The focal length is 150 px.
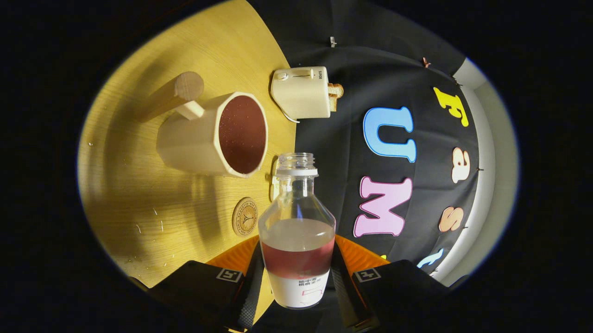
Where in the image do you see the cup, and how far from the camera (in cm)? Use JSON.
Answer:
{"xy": [217, 133], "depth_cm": 8.0}

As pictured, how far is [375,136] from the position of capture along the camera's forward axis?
675mm

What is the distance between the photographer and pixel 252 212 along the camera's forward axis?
0.288 meters

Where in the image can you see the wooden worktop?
(139,184)

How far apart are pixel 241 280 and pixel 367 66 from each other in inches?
44.64

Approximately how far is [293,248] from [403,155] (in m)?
0.788

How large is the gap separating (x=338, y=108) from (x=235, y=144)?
27.83 inches

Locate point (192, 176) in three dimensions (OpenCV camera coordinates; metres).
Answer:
(-0.142, 0.007, 0.162)

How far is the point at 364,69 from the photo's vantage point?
0.667 metres

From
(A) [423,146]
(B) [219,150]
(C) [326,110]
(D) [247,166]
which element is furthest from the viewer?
(A) [423,146]

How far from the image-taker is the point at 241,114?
0.416ft

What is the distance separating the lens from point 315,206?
109mm

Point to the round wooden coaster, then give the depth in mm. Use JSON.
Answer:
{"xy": [244, 216], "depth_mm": 259}

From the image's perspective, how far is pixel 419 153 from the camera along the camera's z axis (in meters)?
0.633

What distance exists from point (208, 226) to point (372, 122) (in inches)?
31.65

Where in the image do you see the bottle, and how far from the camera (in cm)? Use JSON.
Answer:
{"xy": [297, 231], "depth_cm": 9.6}

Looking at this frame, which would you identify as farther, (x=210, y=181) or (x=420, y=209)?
(x=420, y=209)

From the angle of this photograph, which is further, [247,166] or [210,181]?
[210,181]

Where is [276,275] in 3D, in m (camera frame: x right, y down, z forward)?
(-0.021, 0.100, 0.098)

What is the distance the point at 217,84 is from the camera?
0.187 metres

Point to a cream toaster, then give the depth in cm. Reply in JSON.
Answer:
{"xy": [301, 93], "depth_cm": 35.3}

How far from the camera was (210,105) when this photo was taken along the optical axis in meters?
0.082
